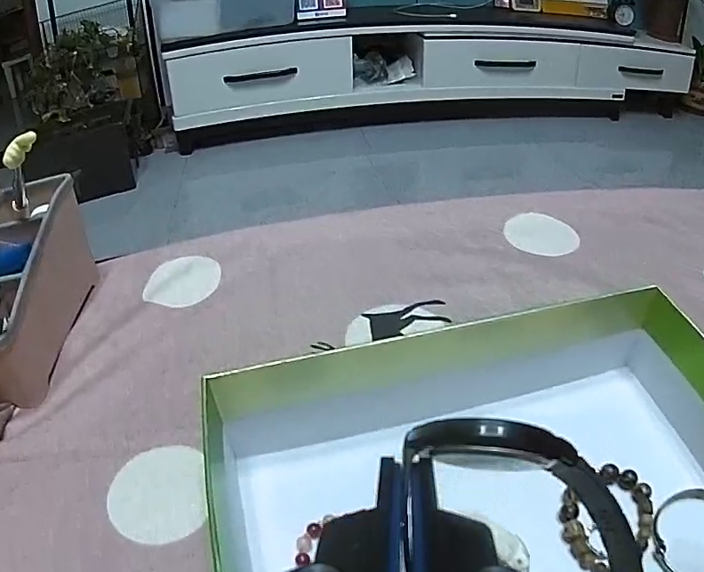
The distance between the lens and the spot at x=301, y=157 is 172 cm.
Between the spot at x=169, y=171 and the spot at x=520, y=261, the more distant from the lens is the spot at x=169, y=171.
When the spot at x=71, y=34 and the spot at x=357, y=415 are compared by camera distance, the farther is the spot at x=71, y=34.
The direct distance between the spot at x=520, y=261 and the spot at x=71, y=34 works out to 176 cm.
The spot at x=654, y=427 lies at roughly 30 cm from the camera.
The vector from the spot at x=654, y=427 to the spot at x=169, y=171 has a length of 168 cm.
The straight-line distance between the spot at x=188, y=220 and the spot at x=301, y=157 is 45 cm.
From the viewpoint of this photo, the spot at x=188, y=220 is 144 cm away.
